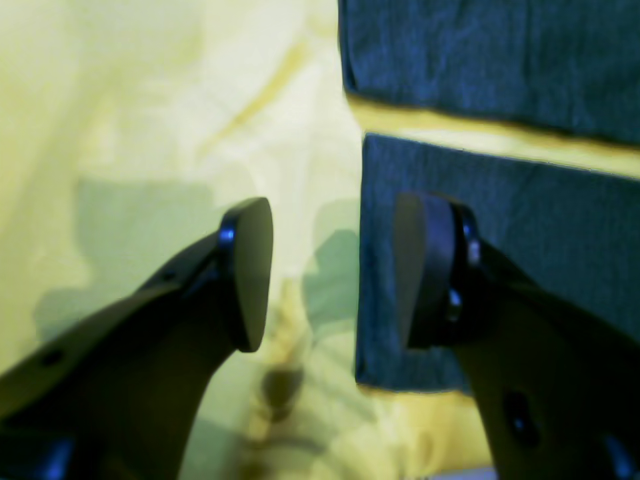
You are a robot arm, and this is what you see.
- Is the gap between the camera and the hem @ (548,231) smaller than 0.4 metres?
- Yes
- Estimate depth: the sleeve cuff @ (507,60). In metres, please. No need to be exact. Reply in plain English.
- Depth: 0.17 metres.
- Which is the closer of the two, pixel (611,291) or pixel (342,426)? Reply in plain English.
- Pixel (342,426) is nearer the lens.
- How far apart are the hem @ (548,231) and the sleeve cuff @ (507,60) in real space, point to point? In metres, please. No need to be exact. Reply in plain English.
- Roughly 0.09 metres.
- Looking at this photo, what's the depth of pixel (113,211)? In metres, please. No need to be exact. Reply in plain English.
- Roughly 0.13 metres from the viewpoint.
- Can you estimate how far pixel (130,171) is from pixel (314,337)? In metres, please. No need to be exact. Reply in plain English.
- Somewhere around 0.09 metres.
- What is the Euclidean distance between pixel (275,315) and pixel (611,291)? In metres, please. No need to be exact. Reply in plain English.
- That's roughly 0.17 metres.
